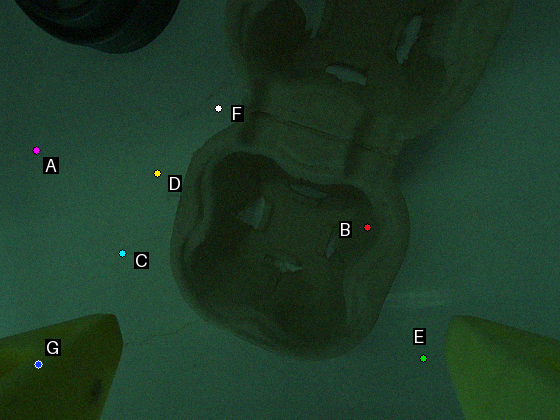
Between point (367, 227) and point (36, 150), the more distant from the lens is point (36, 150).
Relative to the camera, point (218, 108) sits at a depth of 195 mm.
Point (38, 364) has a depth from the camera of 66 mm.
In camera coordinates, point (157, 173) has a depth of 213 mm.
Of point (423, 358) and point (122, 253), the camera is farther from point (122, 253).
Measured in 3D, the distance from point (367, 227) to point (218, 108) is 106 mm.
